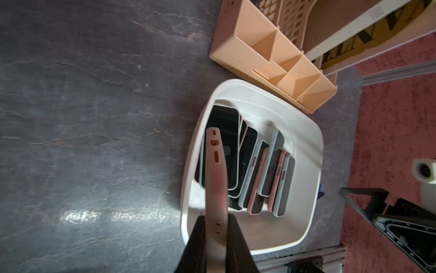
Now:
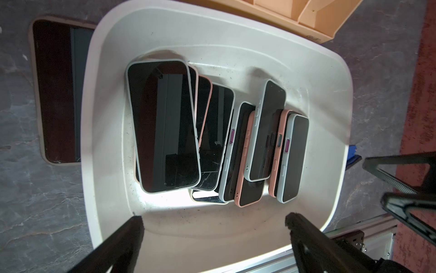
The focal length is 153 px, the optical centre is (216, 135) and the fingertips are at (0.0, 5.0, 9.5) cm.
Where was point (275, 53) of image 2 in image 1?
[284, 115]
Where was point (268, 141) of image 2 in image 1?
[270, 170]
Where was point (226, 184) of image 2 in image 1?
[245, 194]
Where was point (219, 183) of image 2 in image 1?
[241, 192]
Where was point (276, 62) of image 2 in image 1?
[282, 120]
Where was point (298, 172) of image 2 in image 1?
[286, 196]
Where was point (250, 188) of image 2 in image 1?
[255, 203]
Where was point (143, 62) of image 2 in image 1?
[217, 105]
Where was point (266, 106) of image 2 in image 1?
[275, 146]
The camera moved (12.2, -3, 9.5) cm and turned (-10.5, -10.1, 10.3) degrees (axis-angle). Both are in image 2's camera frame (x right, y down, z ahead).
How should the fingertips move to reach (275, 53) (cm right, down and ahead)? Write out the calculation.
Match in image 1: (284, 115)
Lens distortion: small
Without the rotation = (284, 115) rotated by (10.5, 10.1, -10.3) degrees = (316, 65)
Disparity in x = 316 − 275 = 41 px
Pixels from centre = 316 − 216 = 100 px
Depth = (focal length × move right − pixels from centre × move ahead) ÷ disparity = (153 × 12.2 − 100 × 9.5) ÷ 41 = (1866.6 − 950) ÷ 41 = 916.6 ÷ 41 = 22.4 cm
Right of the camera ≈ 8.7 cm
Down from the camera ≈ -11.3 cm
Offset = (right, down, depth) − fingertips = (8.7, -11.3, 22.4) − (0.0, 5.0, 9.5) = (8.7, -16.3, 12.9) cm
Between the fingers? no
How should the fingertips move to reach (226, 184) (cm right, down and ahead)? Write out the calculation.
Match in image 1: (245, 194)
Lens distortion: small
Without the rotation = (245, 194) rotated by (10.5, 10.1, -10.3) degrees = (280, 158)
Disparity in x = 280 − 226 = 54 px
Pixels from centre = 280 − 216 = 64 px
Depth = (focal length × move right − pixels from centre × move ahead) ÷ disparity = (153 × 12.2 − 64 × 9.5) ÷ 54 = (1866.6 − 608) ÷ 54 = 1258.6 ÷ 54 = 23.3 cm
Right of the camera ≈ 1.5 cm
Down from the camera ≈ 7.0 cm
Offset = (right, down, depth) − fingertips = (1.5, 7.0, 23.3) − (0.0, 5.0, 9.5) = (1.5, 2.0, 13.8) cm
Between the fingers? no
